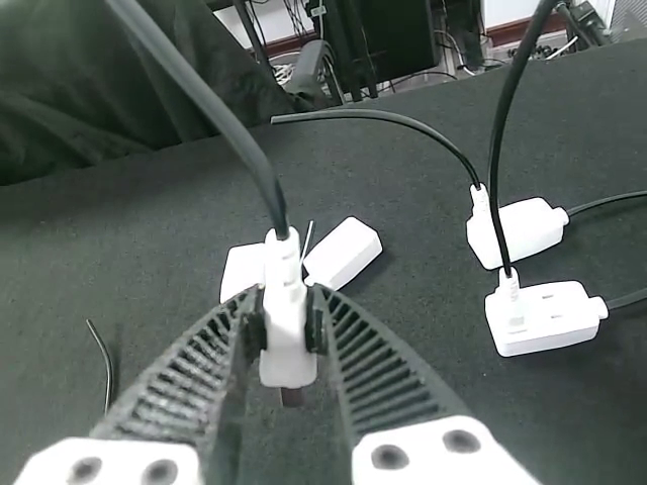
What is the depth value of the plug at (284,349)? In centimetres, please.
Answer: 12.6 centimetres
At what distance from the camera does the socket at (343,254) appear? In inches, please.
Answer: 11.7 inches
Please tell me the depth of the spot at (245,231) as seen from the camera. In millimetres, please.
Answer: 370 millimetres
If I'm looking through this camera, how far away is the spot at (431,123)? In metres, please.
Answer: 0.378 metres
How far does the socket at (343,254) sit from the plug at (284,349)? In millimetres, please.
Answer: 174 millimetres
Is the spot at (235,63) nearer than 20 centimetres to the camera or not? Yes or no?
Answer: no
